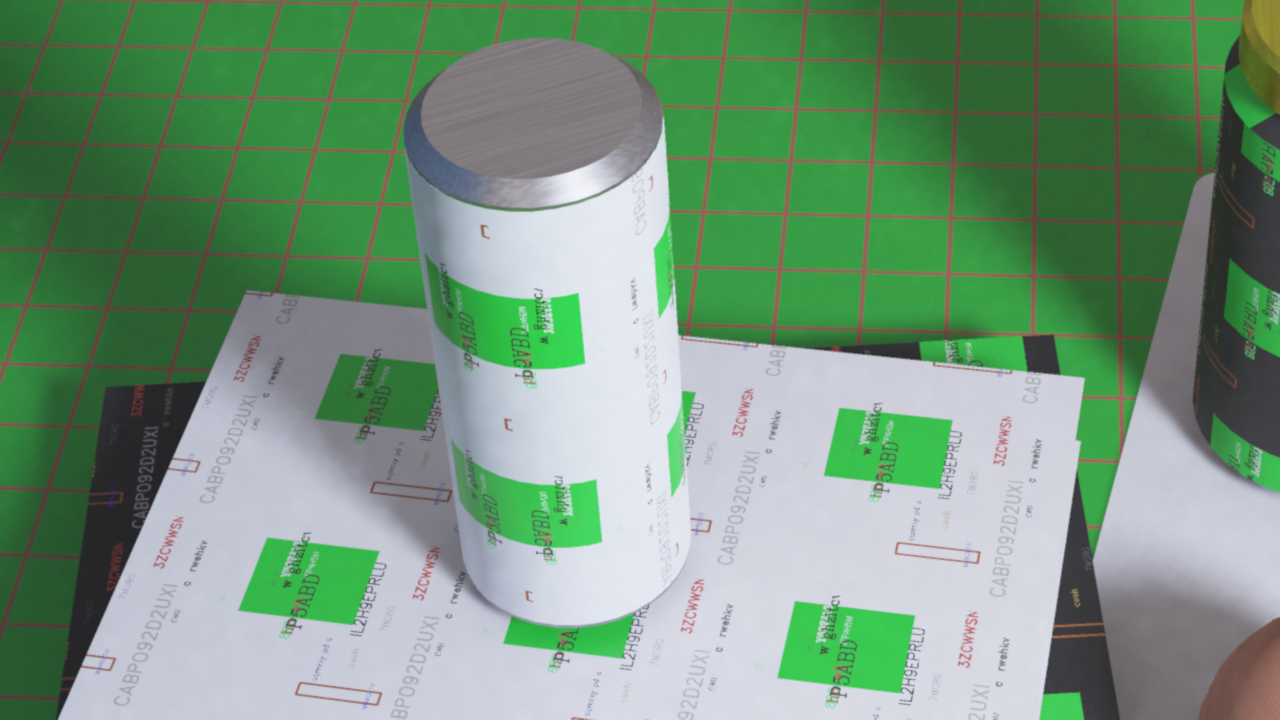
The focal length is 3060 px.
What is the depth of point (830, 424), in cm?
73.9
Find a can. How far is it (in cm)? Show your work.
Pixel: (554, 326)
Endpoints: (433, 350), (676, 315)
Span in the image = √((676 - 433)² + (350 - 315)²) = 246 px
Real span ≈ 5.2 cm
Distance = focal length · real span / span in the image = 3060 · 5.2 / 246 = 64.7 cm
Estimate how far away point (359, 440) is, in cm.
74.4
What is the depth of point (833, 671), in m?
0.683
